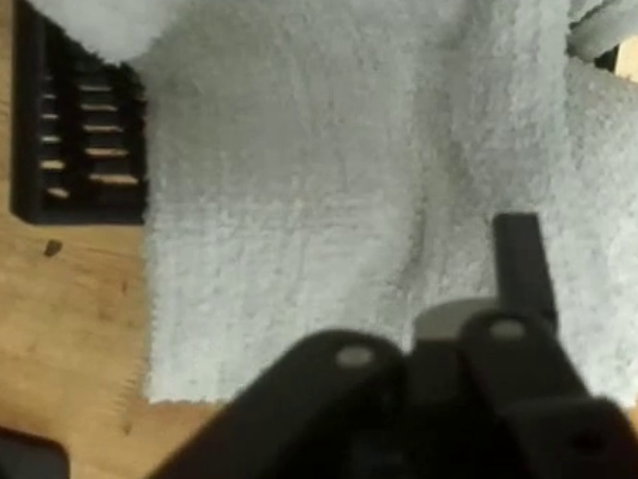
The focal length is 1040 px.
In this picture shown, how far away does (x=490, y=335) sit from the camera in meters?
0.125

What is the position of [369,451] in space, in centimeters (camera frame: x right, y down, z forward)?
(0.6, 2.3, 11.5)

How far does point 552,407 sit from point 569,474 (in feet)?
0.037

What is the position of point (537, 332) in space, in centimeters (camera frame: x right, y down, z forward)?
(2.7, 1.1, 12.6)

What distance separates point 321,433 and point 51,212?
0.125 meters

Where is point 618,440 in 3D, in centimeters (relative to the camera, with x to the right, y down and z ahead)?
(2.8, 1.9, 9.7)

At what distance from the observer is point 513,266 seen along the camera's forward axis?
0.480ft

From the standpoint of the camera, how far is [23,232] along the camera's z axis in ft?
1.188

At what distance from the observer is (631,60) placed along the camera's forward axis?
14.83 inches

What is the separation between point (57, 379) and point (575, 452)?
0.315 m

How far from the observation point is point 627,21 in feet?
0.751

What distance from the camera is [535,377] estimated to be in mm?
116

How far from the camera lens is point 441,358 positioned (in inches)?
5.11

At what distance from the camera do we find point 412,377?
12.6 cm

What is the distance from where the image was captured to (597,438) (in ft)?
0.318
